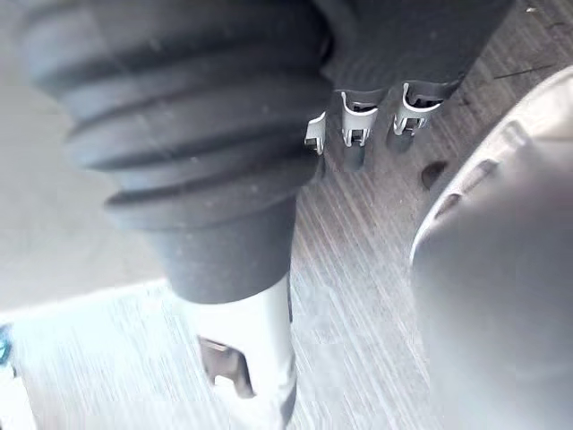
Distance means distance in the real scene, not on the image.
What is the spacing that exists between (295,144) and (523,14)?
682 millimetres

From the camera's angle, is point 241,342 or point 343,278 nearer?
point 241,342

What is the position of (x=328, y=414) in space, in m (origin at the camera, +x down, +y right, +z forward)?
(0.439, 0.113, 0.629)

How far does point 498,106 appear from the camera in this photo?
482 millimetres

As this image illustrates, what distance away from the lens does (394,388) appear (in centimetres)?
57.2

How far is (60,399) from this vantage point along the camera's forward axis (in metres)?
1.077

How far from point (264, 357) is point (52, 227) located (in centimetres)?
30.1

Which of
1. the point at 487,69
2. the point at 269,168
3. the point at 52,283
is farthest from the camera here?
the point at 487,69

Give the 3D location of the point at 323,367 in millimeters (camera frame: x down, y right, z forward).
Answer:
(330, 102, 627)

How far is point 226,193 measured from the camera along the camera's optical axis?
6.2 centimetres

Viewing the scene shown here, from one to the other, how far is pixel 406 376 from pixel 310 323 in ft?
0.722

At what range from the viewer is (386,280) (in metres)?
0.566

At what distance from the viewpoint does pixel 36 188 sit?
28.6 centimetres

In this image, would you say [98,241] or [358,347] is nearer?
[98,241]

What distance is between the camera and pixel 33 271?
0.832 ft

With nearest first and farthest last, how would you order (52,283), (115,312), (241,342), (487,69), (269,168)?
(269,168) < (241,342) < (52,283) < (487,69) < (115,312)

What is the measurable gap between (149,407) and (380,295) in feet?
2.717

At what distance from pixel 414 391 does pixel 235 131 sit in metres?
0.684

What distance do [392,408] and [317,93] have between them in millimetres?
705

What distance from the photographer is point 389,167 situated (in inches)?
21.61

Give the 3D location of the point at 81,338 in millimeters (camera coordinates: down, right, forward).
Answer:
(416, -730, 994)

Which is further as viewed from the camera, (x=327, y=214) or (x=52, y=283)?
(x=327, y=214)

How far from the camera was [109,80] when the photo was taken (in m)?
0.048
